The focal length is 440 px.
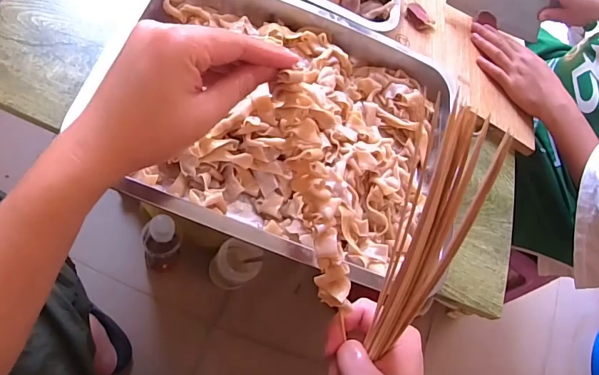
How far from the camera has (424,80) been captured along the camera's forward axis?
0.47 meters

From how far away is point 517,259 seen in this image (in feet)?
2.49

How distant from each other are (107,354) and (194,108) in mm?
624

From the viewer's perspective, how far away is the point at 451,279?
42.9 cm

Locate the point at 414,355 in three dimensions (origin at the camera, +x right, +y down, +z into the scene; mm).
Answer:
(92, 121, 302)

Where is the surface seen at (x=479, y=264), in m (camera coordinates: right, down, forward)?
(0.205, 0.084, 0.451)

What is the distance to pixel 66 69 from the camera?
368mm

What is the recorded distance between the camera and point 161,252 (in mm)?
711

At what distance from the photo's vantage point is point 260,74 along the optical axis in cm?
27.9

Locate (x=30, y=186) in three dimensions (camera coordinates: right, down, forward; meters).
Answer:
(-0.157, 0.001, 0.223)

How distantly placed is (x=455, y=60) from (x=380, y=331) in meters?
0.37

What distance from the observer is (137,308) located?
0.80m

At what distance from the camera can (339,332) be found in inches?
12.55

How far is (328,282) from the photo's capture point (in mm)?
310
